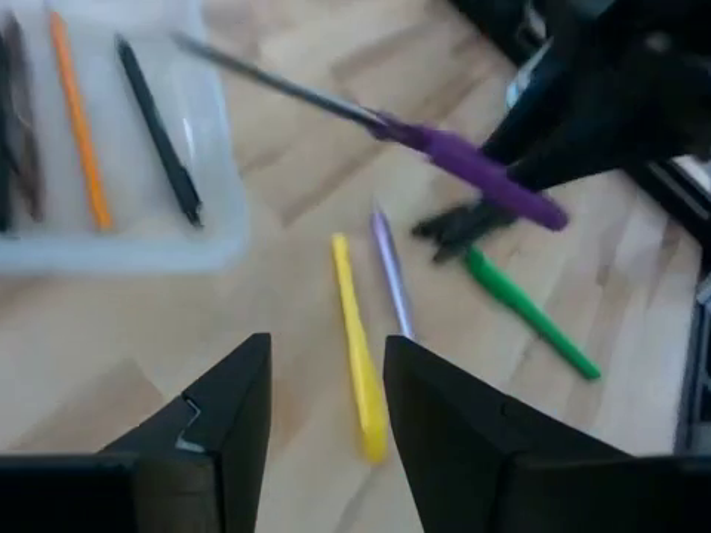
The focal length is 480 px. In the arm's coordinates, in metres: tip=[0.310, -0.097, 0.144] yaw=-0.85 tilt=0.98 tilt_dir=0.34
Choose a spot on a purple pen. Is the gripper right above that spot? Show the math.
Purple pen: pixel (390, 274)
Spot straight below the gripper: (160, 452)
Gap right in the picture ~ 0.136 m
Gap up in the picture ~ 0.123 m
Picture right, in the arm's axes = (cos(yaw), sin(yaw)) = (cos(-0.85), sin(-0.85)) = (0.660, -0.751)
Picture up, in the arm's axes = (-sin(yaw), cos(yaw)) = (0.751, 0.660)
Move = gap right * picture right + gap up * picture up = 0.136 * (0.660, -0.751) + 0.123 * (0.751, 0.660) = (0.182, -0.021) m
New position = tip + move = (0.310, -0.097) + (0.182, -0.021) = (0.492, -0.118) m
Length of the move = sqrt(0.182**2 + (-0.021)**2) = 0.183 m
Lined up (within 0.02 m)? 0.183 >= 0.02, so no
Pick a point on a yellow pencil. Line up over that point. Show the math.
Yellow pencil: pixel (360, 356)
Spot straight below the gripper: (160, 452)
Gap right in the picture ~ 0.108 m
Gap up in the picture ~ 0.062 m
Picture right, in the arm's axes = (cos(yaw), sin(yaw)) = (cos(-0.85), sin(-0.85)) = (0.660, -0.751)
Picture up, in the arm's axes = (-sin(yaw), cos(yaw)) = (0.751, 0.660)
Move = gap right * picture right + gap up * picture up = 0.108 * (0.660, -0.751) + 0.062 * (0.751, 0.660) = (0.118, -0.040) m
New position = tip + move = (0.310, -0.097) + (0.118, -0.040) = (0.428, -0.137) m
Length of the move = sqrt(0.118**2 + (-0.040)**2) = 0.125 m
Lined up already (within 0.02 m)? 0.125 >= 0.02, so no
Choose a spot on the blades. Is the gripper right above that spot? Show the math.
Blades: pixel (267, 79)
Spot straight below the gripper: (160, 452)
Gap right in the picture ~ 0.043 m
Gap up in the picture ~ 0.271 m
Picture right, in the arm's axes = (cos(yaw), sin(yaw)) = (cos(-0.85), sin(-0.85)) = (0.660, -0.751)
Picture up, in the arm's axes = (-sin(yaw), cos(yaw)) = (0.751, 0.660)
Move = gap right * picture right + gap up * picture up = 0.043 * (0.660, -0.751) + 0.271 * (0.751, 0.660) = (0.232, 0.147) m
New position = tip + move = (0.310, -0.097) + (0.232, 0.147) = (0.542, 0.050) m
Length of the move = sqrt(0.232**2 + 0.147**2) = 0.275 m
Lined up (within 0.02 m)? 0.275 >= 0.02, so no
